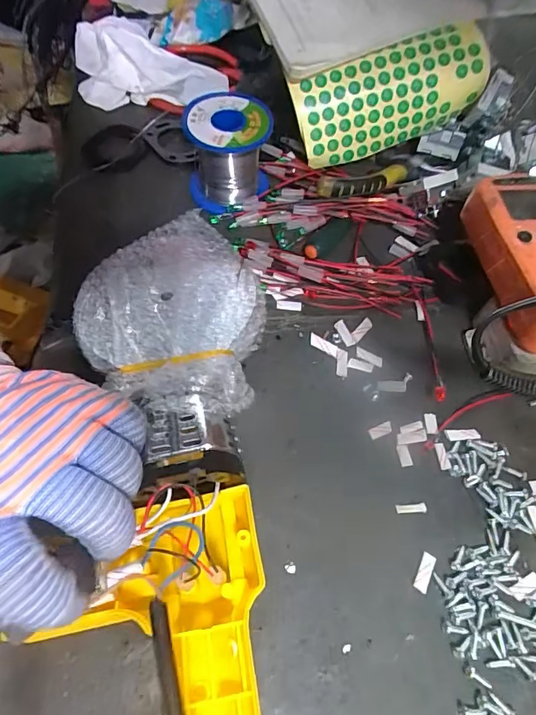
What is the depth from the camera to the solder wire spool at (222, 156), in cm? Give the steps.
Opposite edges: (227, 92), (227, 207)
True size parallel to the image plane ≈ 9.1 cm
Size in pixels = 207 - 92 = 115 px
Focal length ≈ 450 px
Depth = focal length × true size / size in pixels = 450 × 9.1 / 115 = 35.6 cm
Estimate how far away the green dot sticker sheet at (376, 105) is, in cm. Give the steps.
Opposite edges: (298, 129), (490, 60)
True size parallel to the image plane ≈ 16.6 cm
Size in pixels = √((490 - 298)² + (129 - 60)²) = 204 px
Depth = focal length × true size / size in pixels = 450 × 16.6 / 204 = 36.6 cm
